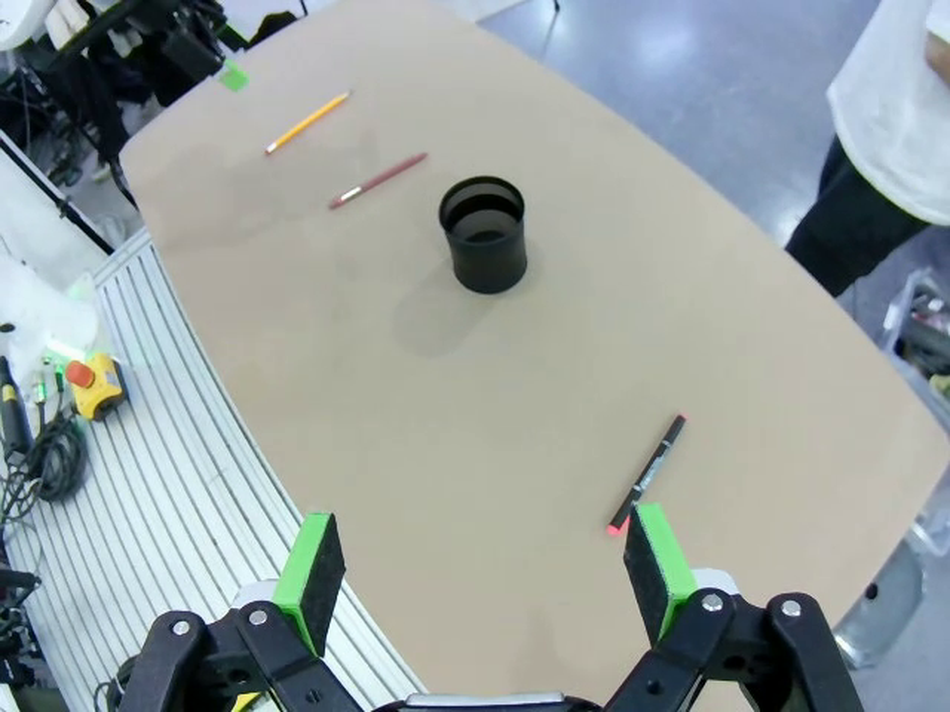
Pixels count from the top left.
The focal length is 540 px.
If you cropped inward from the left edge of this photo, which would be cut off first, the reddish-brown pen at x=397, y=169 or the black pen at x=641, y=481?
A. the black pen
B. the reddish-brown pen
B
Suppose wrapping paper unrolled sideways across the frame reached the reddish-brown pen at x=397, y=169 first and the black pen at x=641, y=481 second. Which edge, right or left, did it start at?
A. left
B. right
A
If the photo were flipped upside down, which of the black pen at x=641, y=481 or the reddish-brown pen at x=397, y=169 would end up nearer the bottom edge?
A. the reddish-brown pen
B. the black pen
A
